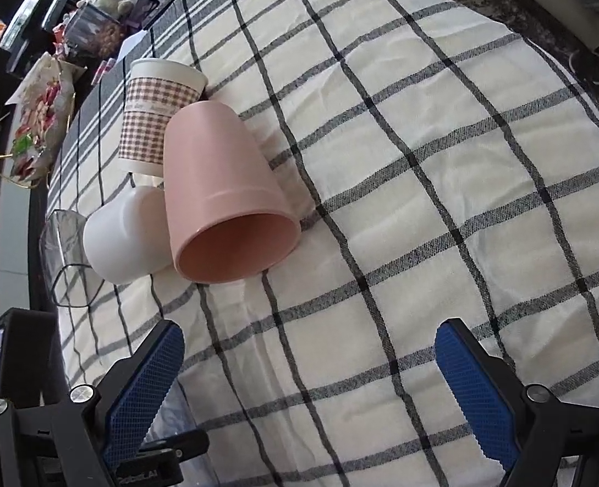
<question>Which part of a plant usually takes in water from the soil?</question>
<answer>The roots</answer>
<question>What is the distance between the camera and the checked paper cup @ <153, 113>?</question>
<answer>~23.0 cm</answer>
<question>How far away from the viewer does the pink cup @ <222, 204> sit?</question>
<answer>~15.6 cm</answer>
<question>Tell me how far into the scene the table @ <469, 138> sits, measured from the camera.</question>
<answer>~16.5 cm</answer>
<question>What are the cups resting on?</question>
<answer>A checked cloth</answer>
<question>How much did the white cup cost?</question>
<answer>The photo can't tell us what the white cup cost.</answer>
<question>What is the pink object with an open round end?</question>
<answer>It is a pink cup lying on its side.</answer>
